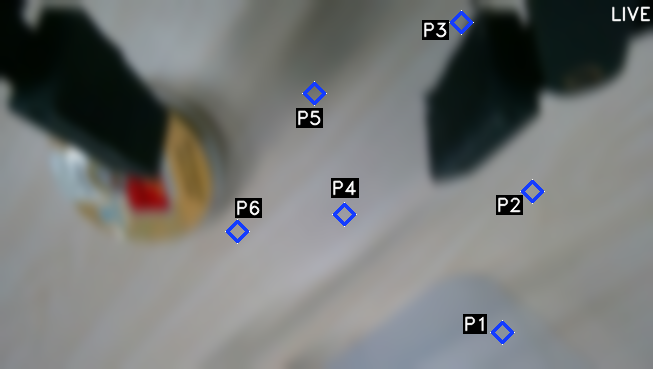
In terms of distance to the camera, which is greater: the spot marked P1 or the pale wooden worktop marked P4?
spot marked P1
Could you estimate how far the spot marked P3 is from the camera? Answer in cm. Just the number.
13.9
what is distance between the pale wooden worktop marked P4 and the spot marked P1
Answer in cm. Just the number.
12.9
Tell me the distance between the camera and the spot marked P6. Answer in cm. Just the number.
18.3
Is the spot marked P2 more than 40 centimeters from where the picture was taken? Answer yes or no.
No
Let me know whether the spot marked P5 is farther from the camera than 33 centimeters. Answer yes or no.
No
